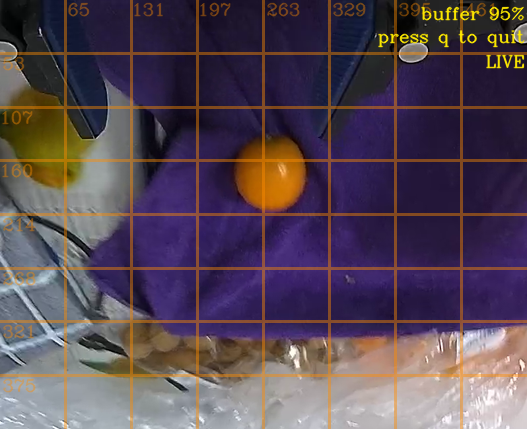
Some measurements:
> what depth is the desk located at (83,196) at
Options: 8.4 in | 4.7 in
8.4 in
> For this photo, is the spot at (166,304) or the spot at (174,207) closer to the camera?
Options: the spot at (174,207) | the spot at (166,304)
the spot at (174,207)
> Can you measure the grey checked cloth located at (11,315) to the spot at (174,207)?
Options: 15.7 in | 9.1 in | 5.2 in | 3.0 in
5.2 in
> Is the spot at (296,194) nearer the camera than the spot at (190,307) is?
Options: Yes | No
Yes
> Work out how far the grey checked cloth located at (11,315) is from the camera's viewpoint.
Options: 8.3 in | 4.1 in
8.3 in
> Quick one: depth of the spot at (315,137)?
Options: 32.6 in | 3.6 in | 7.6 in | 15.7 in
7.6 in
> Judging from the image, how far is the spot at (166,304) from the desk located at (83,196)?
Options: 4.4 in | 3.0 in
3.0 in
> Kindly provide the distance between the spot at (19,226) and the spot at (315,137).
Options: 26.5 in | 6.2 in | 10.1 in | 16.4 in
6.2 in
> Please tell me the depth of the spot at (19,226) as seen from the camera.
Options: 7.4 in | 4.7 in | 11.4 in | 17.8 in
7.4 in
